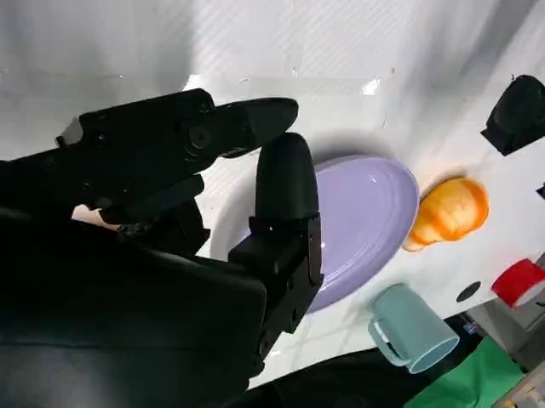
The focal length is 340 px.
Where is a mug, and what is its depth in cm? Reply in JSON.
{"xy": [413, 327], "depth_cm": 42.2}
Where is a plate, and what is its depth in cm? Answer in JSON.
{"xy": [365, 212], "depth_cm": 32.5}
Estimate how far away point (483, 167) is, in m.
0.38
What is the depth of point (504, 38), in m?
0.27
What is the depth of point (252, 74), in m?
0.20
